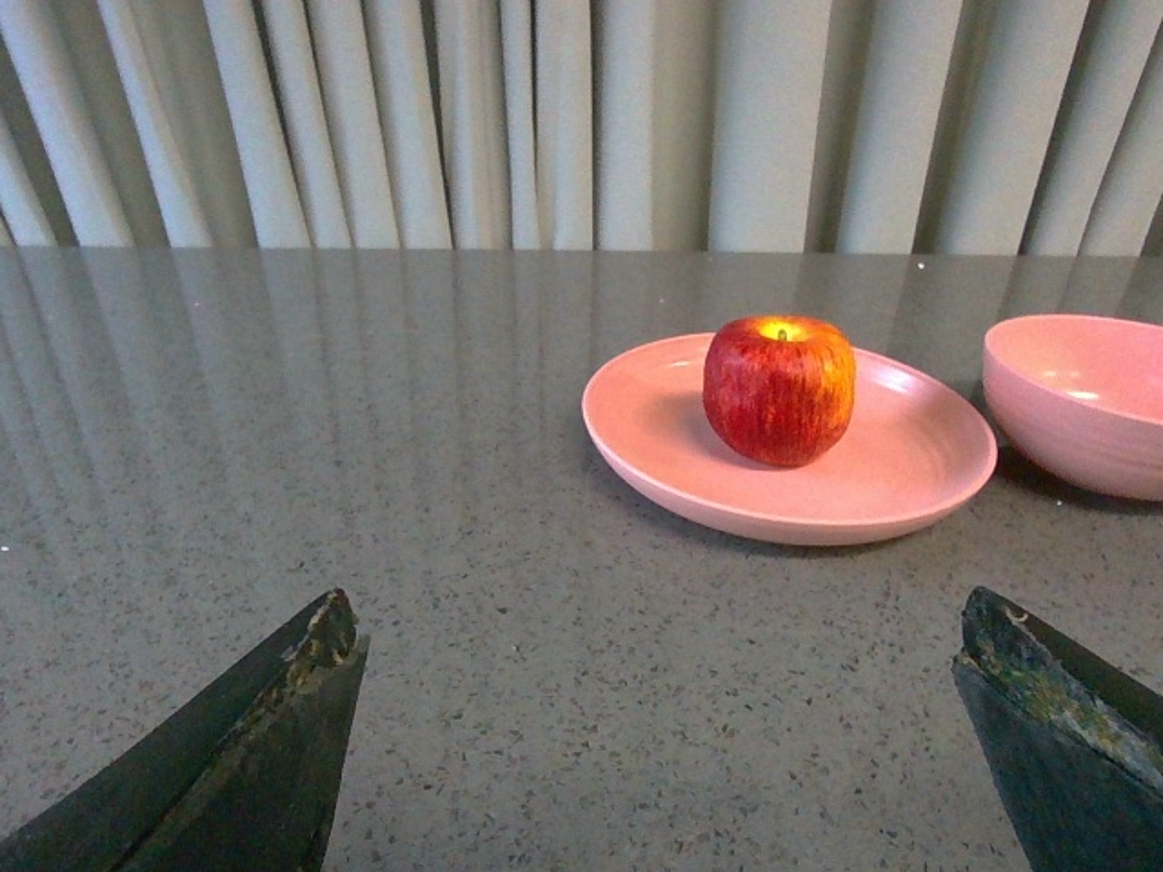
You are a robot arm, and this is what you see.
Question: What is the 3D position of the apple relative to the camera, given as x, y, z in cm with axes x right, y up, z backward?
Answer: (8.5, 3.3, -31.5)

